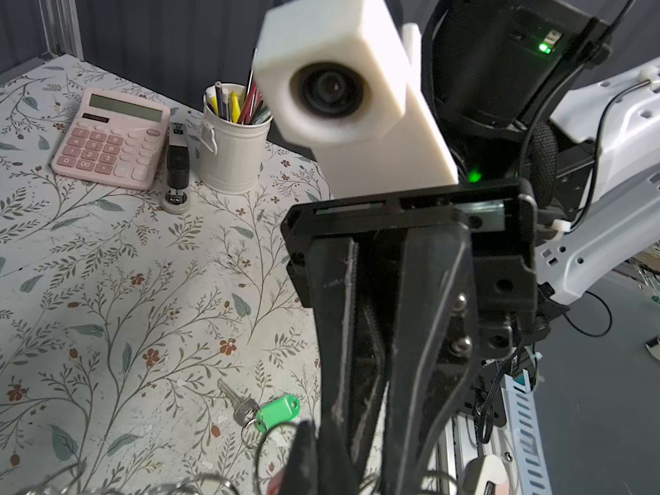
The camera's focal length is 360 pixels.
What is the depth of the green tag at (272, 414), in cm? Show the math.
Real size: about 4.7 cm
Edge pixels: (256, 423), (299, 401)
Size in the image = sqrt((299 - 256)^2 + (423 - 401)^2) = 48 px
Depth = focal length * real size / size in the image = 360 * 4.7 / 48 = 35.2 cm
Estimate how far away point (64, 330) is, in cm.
35.0
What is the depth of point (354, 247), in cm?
13.7
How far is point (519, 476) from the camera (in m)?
0.398
